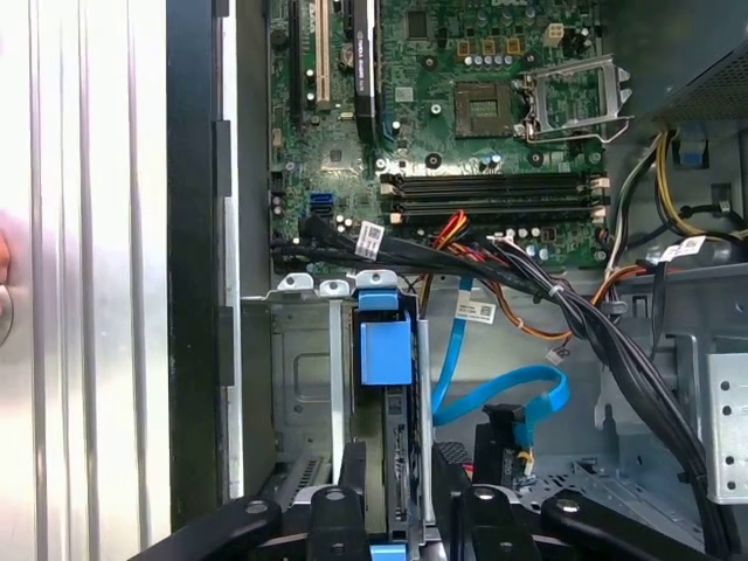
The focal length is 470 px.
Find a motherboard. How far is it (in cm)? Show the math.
Location: (403, 99)
Edges: (270, 134), (597, 134)
Size in the image = 597 - 270 = 327 px
True size ≈ 23.6 cm
Distance = focal length * true size / size in the image = 470 * 23.6 / 327 = 33.9 cm
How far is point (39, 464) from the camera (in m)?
0.355
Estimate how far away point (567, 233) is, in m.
0.337
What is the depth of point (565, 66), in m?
0.327
